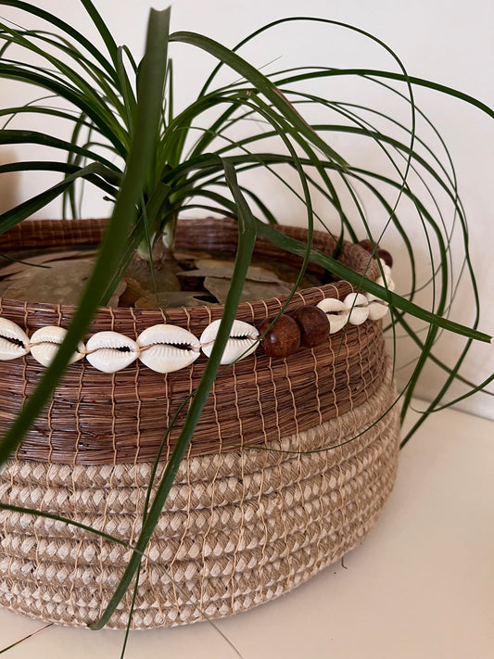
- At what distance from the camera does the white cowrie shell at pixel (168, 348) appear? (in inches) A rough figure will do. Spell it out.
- twelve inches
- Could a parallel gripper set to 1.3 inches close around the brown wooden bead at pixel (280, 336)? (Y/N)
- Y
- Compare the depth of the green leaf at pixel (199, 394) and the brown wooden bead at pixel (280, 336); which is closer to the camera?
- the green leaf
